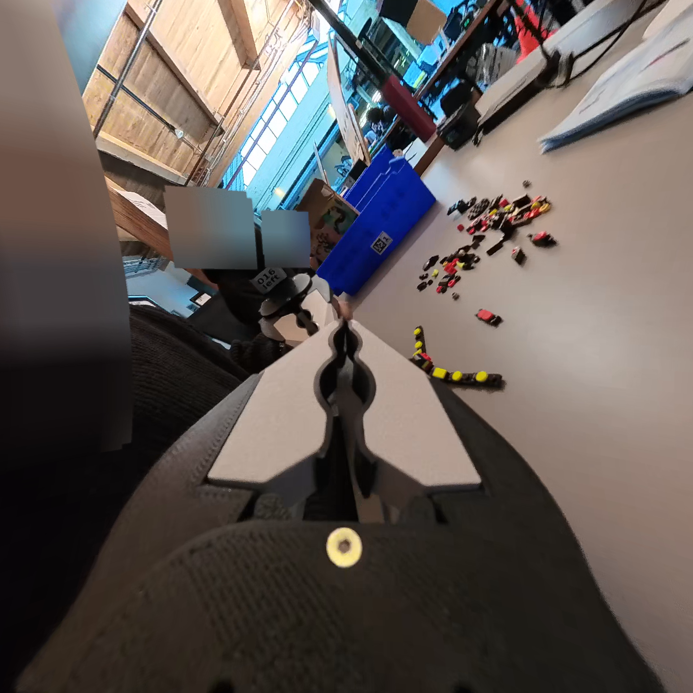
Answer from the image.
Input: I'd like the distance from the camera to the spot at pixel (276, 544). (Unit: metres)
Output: 0.050
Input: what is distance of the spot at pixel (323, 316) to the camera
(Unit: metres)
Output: 0.278
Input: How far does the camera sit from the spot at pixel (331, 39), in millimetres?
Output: 1115
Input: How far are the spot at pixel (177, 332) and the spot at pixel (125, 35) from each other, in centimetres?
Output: 455.6
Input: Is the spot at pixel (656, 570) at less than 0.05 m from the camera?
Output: No
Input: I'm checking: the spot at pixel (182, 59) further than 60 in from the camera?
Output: Yes
